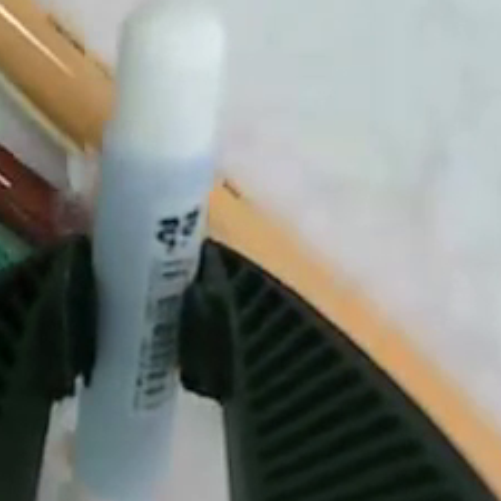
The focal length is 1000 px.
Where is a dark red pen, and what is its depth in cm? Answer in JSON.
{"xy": [12, 190], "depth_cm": 16.7}
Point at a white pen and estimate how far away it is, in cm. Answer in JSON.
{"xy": [161, 159], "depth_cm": 13.0}
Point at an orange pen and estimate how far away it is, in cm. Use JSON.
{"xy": [357, 301], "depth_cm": 17.3}
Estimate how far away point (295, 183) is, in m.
0.169
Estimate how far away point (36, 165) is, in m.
0.173
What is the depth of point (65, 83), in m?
0.163
